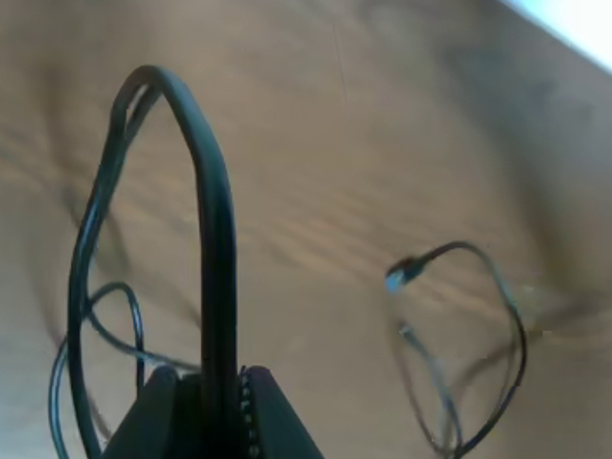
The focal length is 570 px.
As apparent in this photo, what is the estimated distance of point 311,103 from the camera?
48.0 centimetres

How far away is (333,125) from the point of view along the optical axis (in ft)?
1.613

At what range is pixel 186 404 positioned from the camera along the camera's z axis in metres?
0.084

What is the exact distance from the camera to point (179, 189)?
0.402 metres

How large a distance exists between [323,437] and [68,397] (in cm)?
20.6

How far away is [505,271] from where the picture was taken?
0.605 metres

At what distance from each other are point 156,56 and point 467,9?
1.183 feet

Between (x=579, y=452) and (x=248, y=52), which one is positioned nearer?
(x=248, y=52)

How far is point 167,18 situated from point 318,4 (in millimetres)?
148

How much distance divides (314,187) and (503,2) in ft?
1.136

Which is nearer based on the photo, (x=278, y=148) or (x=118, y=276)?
(x=118, y=276)

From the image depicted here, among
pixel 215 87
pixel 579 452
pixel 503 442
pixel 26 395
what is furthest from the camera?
pixel 579 452

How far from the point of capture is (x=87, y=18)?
1.212 ft

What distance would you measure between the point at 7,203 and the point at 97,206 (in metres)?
0.058

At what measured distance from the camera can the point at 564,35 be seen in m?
0.704

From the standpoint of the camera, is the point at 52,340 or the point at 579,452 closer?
the point at 52,340

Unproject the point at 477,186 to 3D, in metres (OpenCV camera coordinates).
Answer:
(0.167, -0.044, 0.592)

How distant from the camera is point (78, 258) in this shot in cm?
35.5

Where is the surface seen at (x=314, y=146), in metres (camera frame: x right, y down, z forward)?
(0.005, -0.070, 0.477)

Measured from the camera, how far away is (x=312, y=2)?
0.490m

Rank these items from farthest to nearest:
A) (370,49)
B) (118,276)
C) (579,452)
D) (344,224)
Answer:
(579,452), (370,49), (344,224), (118,276)

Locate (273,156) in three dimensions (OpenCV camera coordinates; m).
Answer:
(-0.028, -0.059, 0.453)

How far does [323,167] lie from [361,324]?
13.6cm
